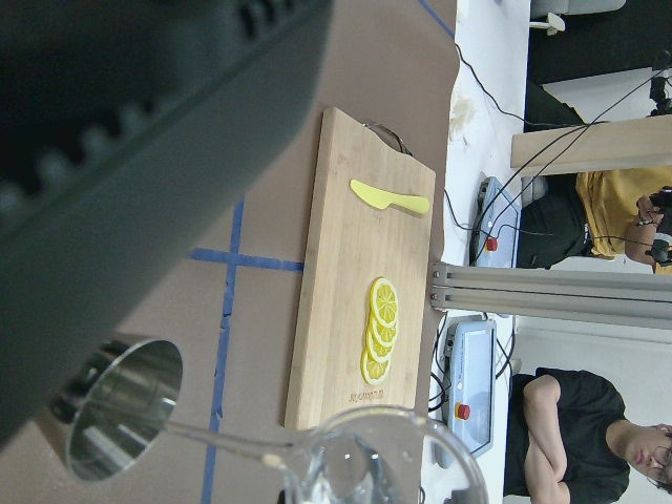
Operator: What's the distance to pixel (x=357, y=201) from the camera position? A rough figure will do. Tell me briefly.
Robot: Along the camera's viewing axis, pixel (x=357, y=201) is 21 inches out.
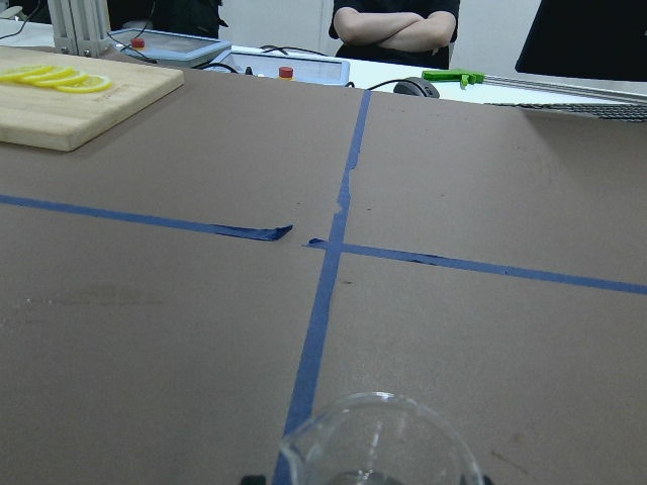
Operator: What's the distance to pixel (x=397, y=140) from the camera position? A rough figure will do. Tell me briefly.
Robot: Along the camera's viewing axis, pixel (x=397, y=140) is 20 inches out.
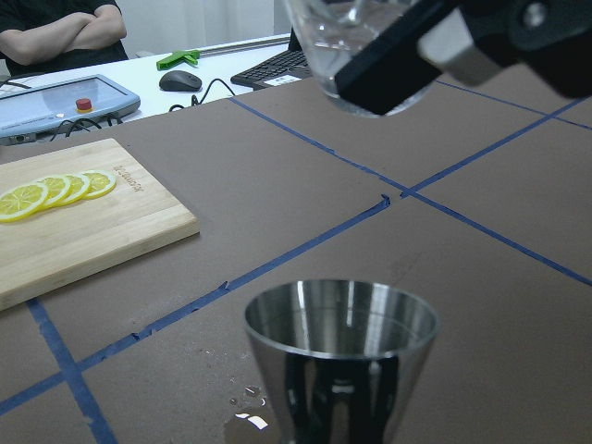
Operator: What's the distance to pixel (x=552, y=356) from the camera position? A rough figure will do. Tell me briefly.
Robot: Along the camera's viewing axis, pixel (x=552, y=356) is 13 inches out.
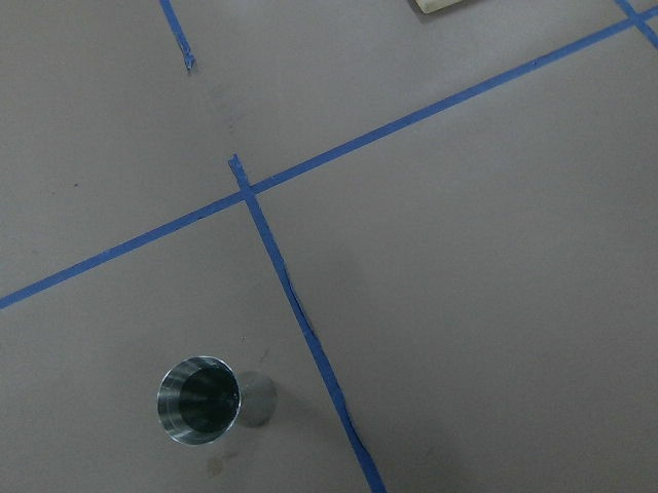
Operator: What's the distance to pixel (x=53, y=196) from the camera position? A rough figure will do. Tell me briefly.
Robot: Along the camera's viewing axis, pixel (x=53, y=196) is 18 inches out.
